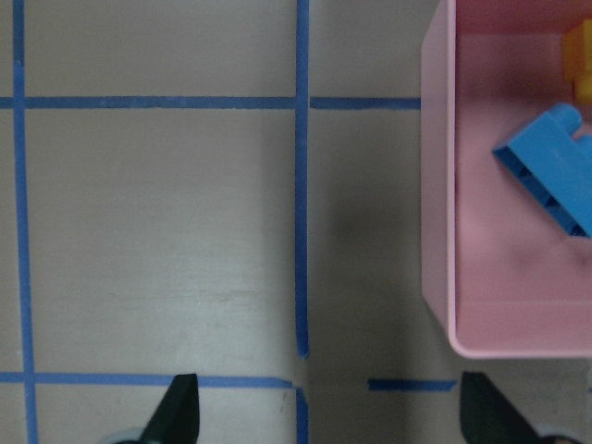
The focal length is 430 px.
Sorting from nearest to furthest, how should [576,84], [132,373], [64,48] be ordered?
[576,84] → [64,48] → [132,373]

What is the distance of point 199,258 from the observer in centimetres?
39.3

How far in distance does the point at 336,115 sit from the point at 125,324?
27.4cm

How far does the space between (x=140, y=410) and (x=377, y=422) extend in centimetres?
22.7

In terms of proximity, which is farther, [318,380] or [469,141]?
[318,380]

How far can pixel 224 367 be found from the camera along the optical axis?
15.88 inches

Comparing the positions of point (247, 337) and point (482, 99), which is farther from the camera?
point (247, 337)

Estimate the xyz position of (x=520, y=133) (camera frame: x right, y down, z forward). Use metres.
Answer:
(0.168, -0.068, 0.324)

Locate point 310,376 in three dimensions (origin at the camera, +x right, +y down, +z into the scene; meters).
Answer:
(0.011, 0.143, 0.400)

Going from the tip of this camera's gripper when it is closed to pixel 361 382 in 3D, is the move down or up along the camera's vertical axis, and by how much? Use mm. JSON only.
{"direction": "down", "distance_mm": 90}

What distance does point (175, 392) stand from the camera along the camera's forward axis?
13.0 centimetres

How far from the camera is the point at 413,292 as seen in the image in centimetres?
38.7

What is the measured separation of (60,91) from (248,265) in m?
0.229

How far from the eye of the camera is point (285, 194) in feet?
1.258

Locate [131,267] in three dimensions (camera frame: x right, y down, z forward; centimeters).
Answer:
(-15.4, 4.1, 39.8)

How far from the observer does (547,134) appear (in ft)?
1.049

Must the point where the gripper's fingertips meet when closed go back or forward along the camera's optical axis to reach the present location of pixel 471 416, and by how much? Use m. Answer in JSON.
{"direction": "back", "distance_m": 0.025}

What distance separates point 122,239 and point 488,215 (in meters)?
0.329

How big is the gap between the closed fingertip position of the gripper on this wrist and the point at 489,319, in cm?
23.4

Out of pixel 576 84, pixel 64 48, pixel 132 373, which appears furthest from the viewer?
pixel 132 373

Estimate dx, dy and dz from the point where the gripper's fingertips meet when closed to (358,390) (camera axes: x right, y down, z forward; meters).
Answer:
(0.043, 0.098, 0.239)

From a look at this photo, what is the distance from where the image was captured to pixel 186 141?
1.255 feet

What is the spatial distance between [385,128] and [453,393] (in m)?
0.250

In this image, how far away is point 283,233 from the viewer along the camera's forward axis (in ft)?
1.270

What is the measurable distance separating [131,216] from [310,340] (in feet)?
0.654

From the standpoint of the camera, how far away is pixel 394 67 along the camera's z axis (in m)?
0.366

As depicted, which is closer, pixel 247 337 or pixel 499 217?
pixel 499 217
